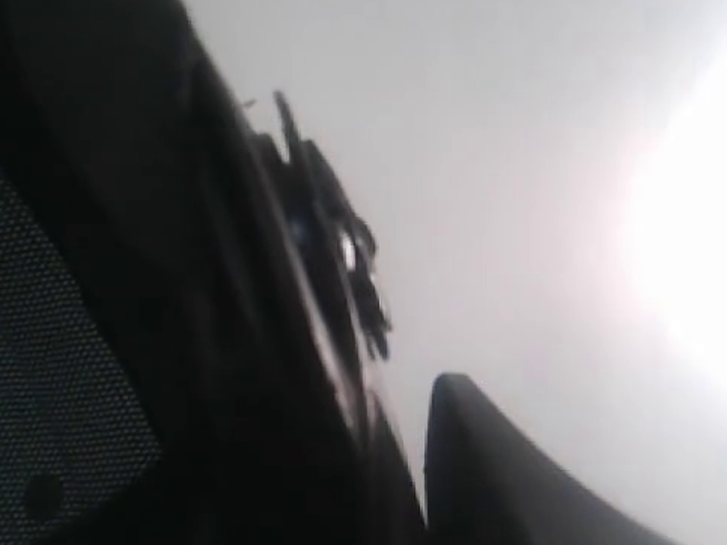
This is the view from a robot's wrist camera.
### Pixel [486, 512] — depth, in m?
0.082

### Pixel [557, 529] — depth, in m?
0.072

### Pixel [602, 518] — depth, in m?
0.076

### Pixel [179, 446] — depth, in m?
0.089

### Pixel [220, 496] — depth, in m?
0.081

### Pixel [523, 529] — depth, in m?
0.072

